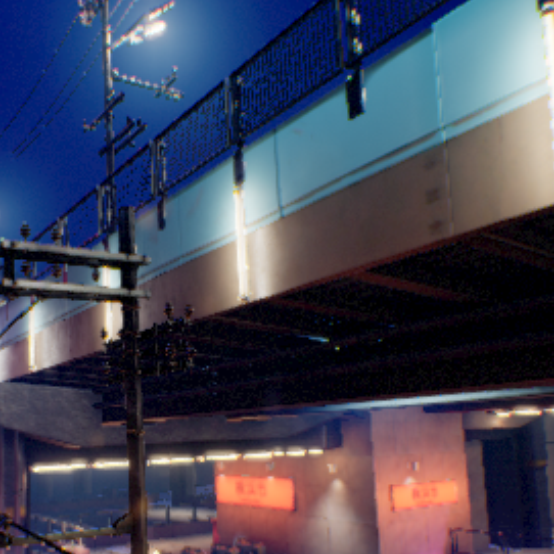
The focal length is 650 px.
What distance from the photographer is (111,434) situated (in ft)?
72.5

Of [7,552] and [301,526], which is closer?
[7,552]

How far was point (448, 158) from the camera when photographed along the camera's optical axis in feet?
27.5

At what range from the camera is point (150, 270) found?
43.8 feet

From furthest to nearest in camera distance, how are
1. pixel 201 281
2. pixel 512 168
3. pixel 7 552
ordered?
pixel 7 552 → pixel 201 281 → pixel 512 168

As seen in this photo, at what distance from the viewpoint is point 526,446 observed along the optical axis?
129ft

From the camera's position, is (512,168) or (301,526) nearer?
(512,168)

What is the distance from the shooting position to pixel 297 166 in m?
10.3

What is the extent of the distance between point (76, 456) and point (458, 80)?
18985mm

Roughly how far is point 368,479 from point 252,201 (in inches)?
861

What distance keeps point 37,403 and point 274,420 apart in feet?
34.0

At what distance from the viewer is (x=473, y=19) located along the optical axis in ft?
27.4

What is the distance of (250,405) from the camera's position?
16.0 meters

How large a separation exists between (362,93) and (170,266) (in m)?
5.06

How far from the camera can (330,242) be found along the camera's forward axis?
9634mm

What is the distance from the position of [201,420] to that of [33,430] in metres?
6.82

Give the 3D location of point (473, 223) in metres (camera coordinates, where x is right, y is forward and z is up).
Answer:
(2.07, 8.01, 0.50)

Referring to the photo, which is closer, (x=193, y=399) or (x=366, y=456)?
(x=193, y=399)

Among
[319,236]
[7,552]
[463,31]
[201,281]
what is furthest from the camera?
[7,552]

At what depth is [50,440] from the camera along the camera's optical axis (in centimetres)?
2110

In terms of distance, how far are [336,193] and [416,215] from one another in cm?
142

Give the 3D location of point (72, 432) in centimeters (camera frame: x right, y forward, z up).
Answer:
(-702, 2117, -535)

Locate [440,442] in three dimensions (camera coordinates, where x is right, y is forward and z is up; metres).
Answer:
(7.67, 32.99, -8.23)
